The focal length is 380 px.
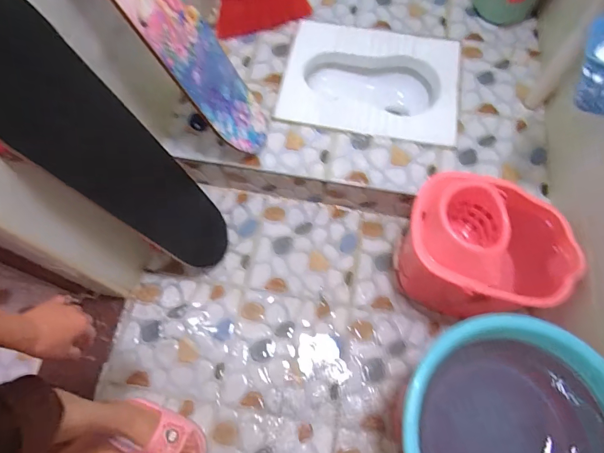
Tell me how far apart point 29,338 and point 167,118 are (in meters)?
0.829

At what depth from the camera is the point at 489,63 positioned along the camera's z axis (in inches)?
47.01

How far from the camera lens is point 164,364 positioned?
998 millimetres

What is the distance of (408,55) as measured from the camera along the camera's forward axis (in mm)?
1228

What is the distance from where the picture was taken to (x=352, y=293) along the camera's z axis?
3.560 feet

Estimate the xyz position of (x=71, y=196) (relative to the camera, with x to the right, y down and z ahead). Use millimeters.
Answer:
(-410, -54, 682)

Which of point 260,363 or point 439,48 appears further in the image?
point 439,48

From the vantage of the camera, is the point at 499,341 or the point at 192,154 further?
the point at 192,154

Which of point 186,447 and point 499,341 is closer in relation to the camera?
point 499,341

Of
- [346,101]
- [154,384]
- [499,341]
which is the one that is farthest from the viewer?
[346,101]

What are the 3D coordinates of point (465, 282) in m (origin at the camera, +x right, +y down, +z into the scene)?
(0.330, 0.114, 0.777)

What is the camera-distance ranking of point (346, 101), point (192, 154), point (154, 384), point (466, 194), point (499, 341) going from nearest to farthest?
point (499, 341), point (466, 194), point (154, 384), point (192, 154), point (346, 101)

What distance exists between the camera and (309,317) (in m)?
1.066

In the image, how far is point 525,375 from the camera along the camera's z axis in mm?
725

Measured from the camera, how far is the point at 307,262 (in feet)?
3.705

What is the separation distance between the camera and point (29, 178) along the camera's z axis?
0.608 meters

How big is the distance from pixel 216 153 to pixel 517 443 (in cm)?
95.4

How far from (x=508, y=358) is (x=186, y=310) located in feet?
2.602

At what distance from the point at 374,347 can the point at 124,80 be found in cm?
98.5

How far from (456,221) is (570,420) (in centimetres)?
44.1

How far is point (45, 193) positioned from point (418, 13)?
1.200m

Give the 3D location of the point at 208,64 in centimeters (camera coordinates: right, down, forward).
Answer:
(-21.6, -37.7, 89.4)

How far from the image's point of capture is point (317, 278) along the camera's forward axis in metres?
1.110
